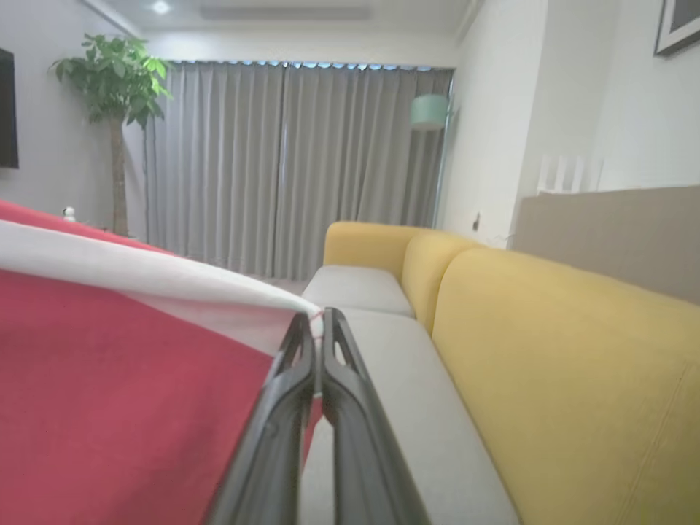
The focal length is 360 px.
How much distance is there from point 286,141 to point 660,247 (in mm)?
3316

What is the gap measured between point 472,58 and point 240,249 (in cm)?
267.2

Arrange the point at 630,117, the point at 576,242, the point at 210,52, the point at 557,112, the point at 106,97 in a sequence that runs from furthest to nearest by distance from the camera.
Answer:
the point at 210,52 → the point at 106,97 → the point at 557,112 → the point at 630,117 → the point at 576,242

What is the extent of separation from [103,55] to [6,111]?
89.7 centimetres

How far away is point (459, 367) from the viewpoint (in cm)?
108.0

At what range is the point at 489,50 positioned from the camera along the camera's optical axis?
243.3 cm

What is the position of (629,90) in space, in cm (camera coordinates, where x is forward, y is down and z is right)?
(146.4, -64.7, 104.9)

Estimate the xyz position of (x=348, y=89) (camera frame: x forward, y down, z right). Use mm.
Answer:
(3564, -1642, -20)

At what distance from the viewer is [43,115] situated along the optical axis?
95.35 inches

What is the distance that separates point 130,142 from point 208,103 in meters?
0.892

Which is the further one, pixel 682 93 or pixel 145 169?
pixel 145 169

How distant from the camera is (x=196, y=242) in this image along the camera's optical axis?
3.836 m

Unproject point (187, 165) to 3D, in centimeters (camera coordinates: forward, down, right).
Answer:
(372.9, -102.1, -171.4)

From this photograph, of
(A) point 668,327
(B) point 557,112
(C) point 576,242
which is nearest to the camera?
(A) point 668,327

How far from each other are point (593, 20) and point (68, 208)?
3293 millimetres

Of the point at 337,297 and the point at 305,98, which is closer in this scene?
the point at 337,297

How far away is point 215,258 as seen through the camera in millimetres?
3774

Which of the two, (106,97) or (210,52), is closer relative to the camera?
(106,97)

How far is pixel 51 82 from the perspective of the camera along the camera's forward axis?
2.471 m

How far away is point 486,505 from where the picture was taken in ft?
1.838

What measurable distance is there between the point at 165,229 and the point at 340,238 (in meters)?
2.208

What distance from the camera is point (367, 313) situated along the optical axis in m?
1.482

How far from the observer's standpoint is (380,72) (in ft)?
11.599
